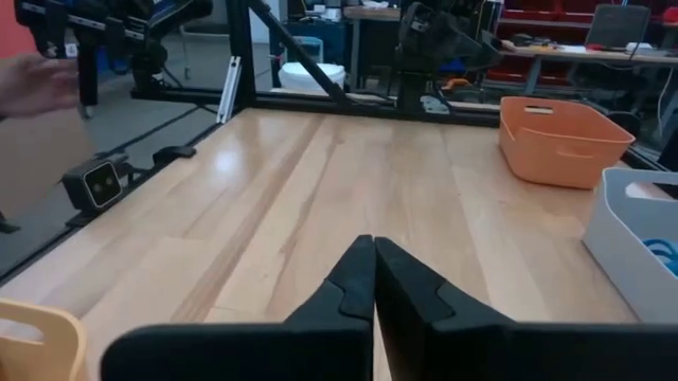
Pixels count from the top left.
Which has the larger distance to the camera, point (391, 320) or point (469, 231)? point (469, 231)
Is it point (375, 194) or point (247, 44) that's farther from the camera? point (247, 44)
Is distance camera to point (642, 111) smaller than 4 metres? yes
